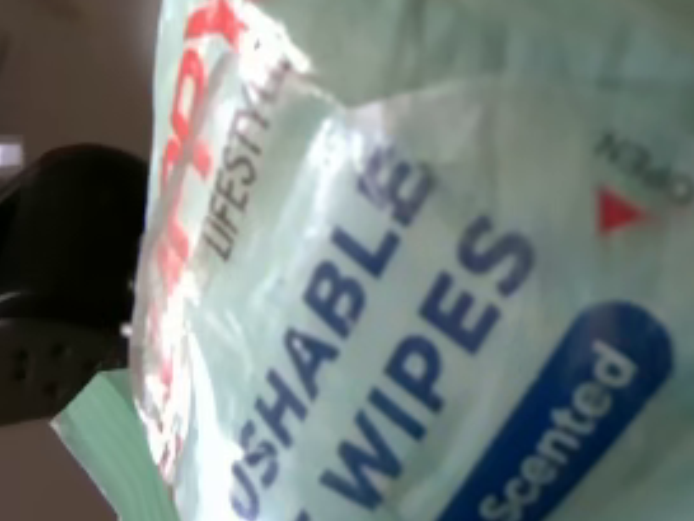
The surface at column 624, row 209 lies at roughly 3 inches from the camera.
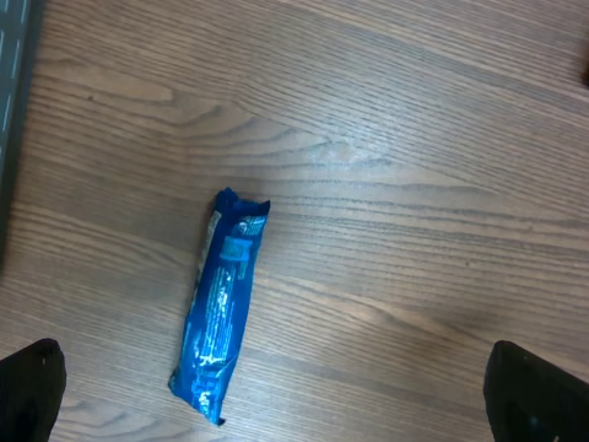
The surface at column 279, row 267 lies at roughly 14 inches from the camera.
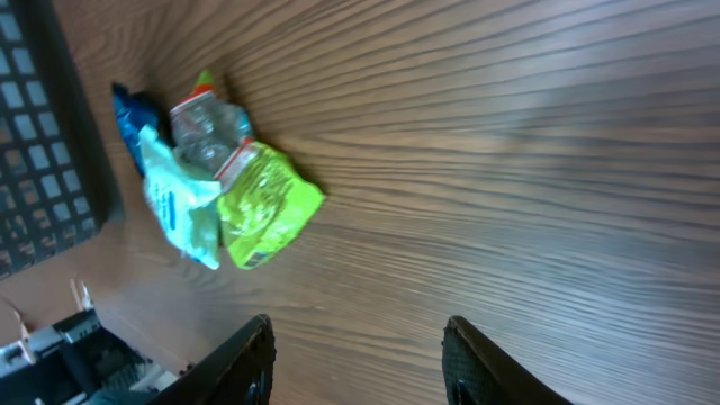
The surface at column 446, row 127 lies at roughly 9 inches from the camera.
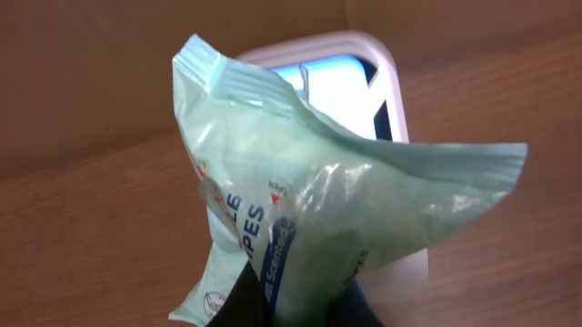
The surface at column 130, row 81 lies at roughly 9 inches from the camera.
